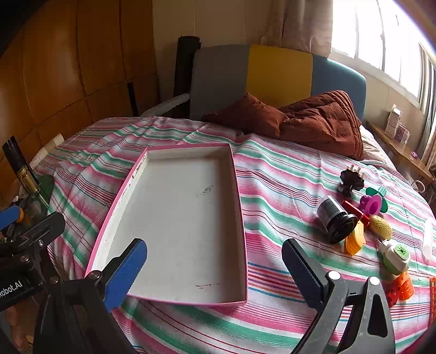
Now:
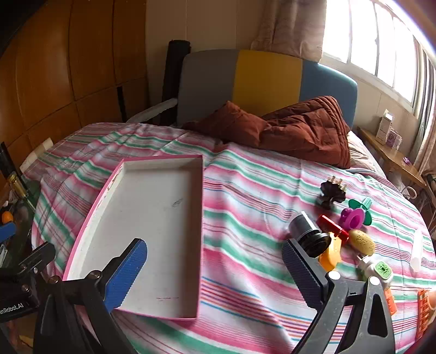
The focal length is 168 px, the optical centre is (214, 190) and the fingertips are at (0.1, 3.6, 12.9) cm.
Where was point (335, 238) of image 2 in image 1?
[358, 222]
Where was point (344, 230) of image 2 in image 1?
[365, 215]
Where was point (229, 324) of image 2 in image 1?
[271, 307]
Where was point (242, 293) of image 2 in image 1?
[283, 274]
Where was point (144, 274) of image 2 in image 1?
[179, 261]
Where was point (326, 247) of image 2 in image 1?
[352, 229]
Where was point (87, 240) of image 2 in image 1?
[112, 230]
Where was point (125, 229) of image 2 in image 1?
[155, 217]
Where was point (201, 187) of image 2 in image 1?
[233, 173]
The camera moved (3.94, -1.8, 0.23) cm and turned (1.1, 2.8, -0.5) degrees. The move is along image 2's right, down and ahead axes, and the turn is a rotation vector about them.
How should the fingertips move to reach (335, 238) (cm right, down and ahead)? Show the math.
Match in image 1: (358, 222)
Lens distortion: too large to triangulate
Estimated depth: about 21.5 cm
Right of the camera: about 20.0 cm
Down from the camera: about 8.0 cm
From the fingertips = (right, down, depth) - fingertips = (20.0, 8.0, 21.5) - (0.1, 3.6, 12.9) = (19.9, 4.4, 8.6) cm
Between the fingers? no
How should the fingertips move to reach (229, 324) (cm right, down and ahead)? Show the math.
Match in image 1: (271, 307)
Lens distortion: too large to triangulate
Estimated depth: about 14.6 cm
Right of the camera: about 1.7 cm
Down from the camera: about 15.5 cm
From the fingertips = (right, down, depth) - fingertips = (1.7, 15.5, 14.6) - (0.1, 3.6, 12.9) = (1.6, 11.9, 1.7) cm
Between the fingers? no
